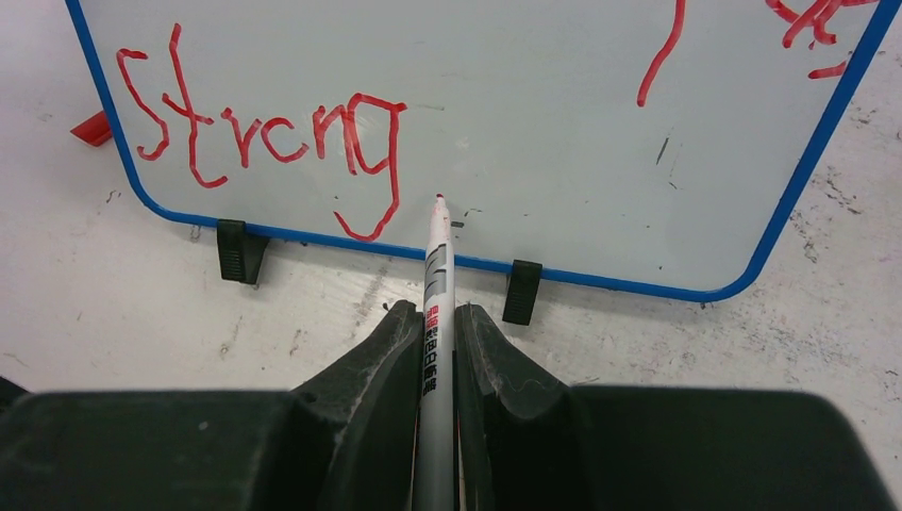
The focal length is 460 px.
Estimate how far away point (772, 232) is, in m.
0.183
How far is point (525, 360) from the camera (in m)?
0.093
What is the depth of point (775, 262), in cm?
23.5
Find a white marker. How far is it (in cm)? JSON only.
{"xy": [433, 471], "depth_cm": 9.5}
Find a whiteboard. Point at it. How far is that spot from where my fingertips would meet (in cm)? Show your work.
Where the fingertips would meet: pixel (438, 311), depth ≈ 14.9 cm
Whiteboard: pixel (612, 125), depth ≈ 17.3 cm
Ahead = object depth − fingertip depth = 17.3 − 14.9 = 2.4 cm
Right of the fingertips ≈ 6.5 cm
Down from the fingertips ≈ -6.7 cm
Distance = √(ahead² + right² + down²) = √(2.4² + 6.5² + (-6.7)²) = 9.6 cm
